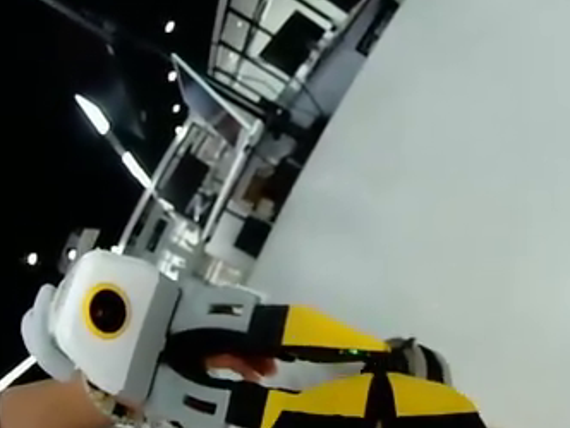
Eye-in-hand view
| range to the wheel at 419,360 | 4.9 in |
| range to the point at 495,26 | 9.5 in |
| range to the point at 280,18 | 156.4 in |
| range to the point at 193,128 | 218.2 in |
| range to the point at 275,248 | 21.5 in |
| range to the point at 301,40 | 100.9 in |
